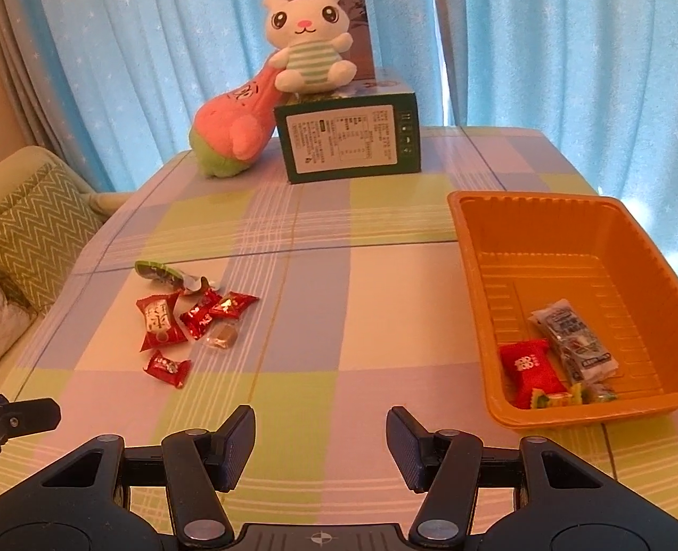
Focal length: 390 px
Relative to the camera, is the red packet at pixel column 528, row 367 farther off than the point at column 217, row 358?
no
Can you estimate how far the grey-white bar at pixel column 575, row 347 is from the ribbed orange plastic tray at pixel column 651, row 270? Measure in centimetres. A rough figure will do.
roughly 13 centimeters
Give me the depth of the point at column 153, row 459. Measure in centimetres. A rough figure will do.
roughly 8 centimeters
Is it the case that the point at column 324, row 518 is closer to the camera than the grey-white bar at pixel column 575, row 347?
yes
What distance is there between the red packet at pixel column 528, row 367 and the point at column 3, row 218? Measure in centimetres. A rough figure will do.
roughly 134 centimeters
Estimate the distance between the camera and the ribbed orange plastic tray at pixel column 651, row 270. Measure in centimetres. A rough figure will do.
roughly 30 centimeters
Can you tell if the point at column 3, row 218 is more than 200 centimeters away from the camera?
no
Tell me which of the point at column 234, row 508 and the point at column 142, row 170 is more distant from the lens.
the point at column 142, row 170
